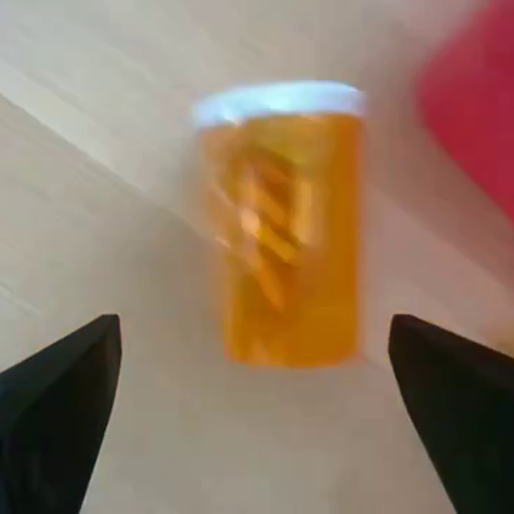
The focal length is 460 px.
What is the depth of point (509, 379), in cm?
7.1
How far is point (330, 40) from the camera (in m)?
0.146
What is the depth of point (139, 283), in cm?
14.7
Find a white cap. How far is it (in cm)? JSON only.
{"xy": [301, 97], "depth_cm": 10.2}
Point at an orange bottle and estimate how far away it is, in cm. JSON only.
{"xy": [283, 129], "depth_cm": 10.6}
